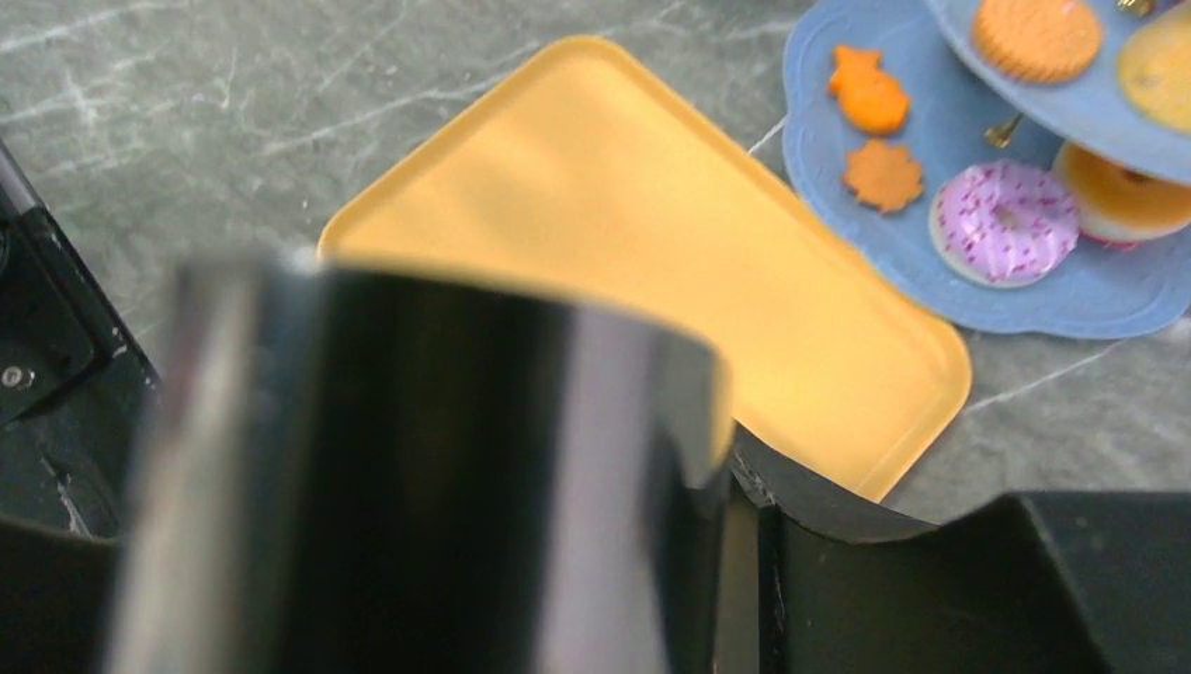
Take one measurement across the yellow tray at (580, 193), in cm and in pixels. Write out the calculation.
Physical span: about 32.2 cm
Opposite edges: (436, 135), (969, 373)
Apparent span = sqrt((969 - 436)^2 + (373 - 135)^2) = 584 px
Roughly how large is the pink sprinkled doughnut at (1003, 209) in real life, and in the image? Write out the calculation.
Physical span: about 7.0 cm
Opposite edges: (952, 269), (1054, 176)
Apparent span = sqrt((1054 - 952)^2 + (269 - 176)^2) = 138 px
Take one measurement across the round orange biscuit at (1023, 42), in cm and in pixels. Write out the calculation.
Physical span: about 4.7 cm
Opposite edges: (974, 42), (1101, 42)
Apparent span = 1101 - 974 = 127 px
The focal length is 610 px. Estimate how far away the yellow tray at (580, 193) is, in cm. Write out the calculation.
Distance = focal length * physical span / apparent span = 610 * 32.2 / 584 = 33.6 cm
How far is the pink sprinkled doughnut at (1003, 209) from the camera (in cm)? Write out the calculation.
Distance = focal length * physical span / apparent span = 610 * 7.0 / 138 = 30.9 cm
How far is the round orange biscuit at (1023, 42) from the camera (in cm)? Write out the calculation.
Distance = focal length * physical span / apparent span = 610 * 4.7 / 127 = 22.6 cm
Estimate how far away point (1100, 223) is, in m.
0.310
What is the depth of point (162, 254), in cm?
35.0
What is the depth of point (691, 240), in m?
0.343
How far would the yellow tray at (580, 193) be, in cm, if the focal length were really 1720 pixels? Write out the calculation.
Distance = focal length * physical span / apparent span = 1720 * 32.2 / 584 = 94.8 cm
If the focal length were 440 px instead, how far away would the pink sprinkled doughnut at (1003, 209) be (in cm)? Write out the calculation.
Distance = focal length * physical span / apparent span = 440 * 7.0 / 138 = 22.3 cm
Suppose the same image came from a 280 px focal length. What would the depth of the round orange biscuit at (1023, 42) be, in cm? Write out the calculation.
Distance = focal length * physical span / apparent span = 280 * 4.7 / 127 = 10.4 cm
